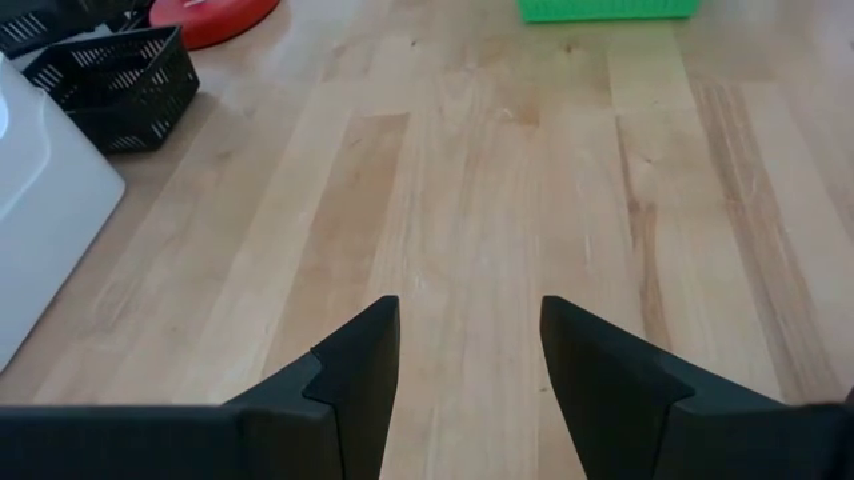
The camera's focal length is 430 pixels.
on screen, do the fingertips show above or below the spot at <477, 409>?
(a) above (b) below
a
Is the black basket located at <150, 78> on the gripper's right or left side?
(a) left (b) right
a
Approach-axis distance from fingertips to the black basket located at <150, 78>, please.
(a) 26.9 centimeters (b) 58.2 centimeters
a
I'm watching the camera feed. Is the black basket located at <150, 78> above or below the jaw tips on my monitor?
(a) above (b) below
a
